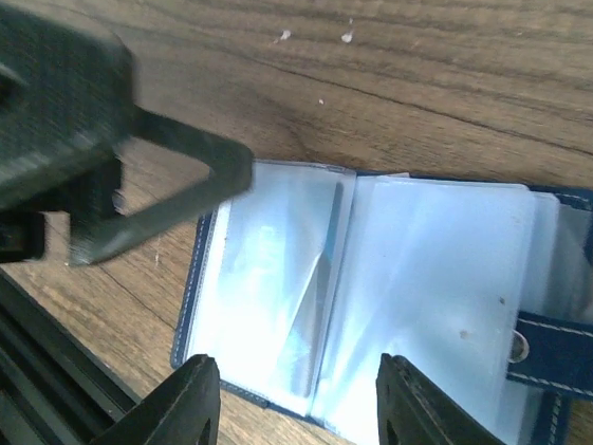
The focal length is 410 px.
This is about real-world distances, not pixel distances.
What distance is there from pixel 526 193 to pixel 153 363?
18.4 cm

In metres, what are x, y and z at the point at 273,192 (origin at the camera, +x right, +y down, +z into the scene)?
(-0.010, -0.013, 0.182)

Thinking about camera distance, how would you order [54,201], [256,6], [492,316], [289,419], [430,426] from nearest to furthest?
[430,426] < [492,316] < [54,201] < [289,419] < [256,6]

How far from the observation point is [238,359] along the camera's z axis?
17.7cm

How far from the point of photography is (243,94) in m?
0.207

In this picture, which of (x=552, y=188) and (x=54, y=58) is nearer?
(x=54, y=58)

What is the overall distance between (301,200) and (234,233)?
0.037m

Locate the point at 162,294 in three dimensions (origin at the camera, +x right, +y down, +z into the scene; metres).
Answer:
(-0.070, 0.037, 0.212)

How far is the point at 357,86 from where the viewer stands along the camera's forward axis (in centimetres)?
17.9

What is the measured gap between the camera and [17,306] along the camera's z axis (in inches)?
10.61

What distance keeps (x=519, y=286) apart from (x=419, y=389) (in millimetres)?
72

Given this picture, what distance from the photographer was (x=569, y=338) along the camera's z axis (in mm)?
118

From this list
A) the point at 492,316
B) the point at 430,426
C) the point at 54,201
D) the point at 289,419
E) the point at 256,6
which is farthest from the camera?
the point at 256,6

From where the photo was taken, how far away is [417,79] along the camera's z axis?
167 millimetres

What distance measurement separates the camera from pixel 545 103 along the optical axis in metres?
0.145

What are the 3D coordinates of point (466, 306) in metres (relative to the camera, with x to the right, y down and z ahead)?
(0.055, 0.027, 0.133)

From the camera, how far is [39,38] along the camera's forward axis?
62 mm

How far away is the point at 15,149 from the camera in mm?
62

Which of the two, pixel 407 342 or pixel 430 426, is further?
pixel 407 342

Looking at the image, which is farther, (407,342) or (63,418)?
(63,418)

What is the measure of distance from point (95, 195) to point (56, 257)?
0.136m

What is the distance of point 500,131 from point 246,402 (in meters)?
0.151
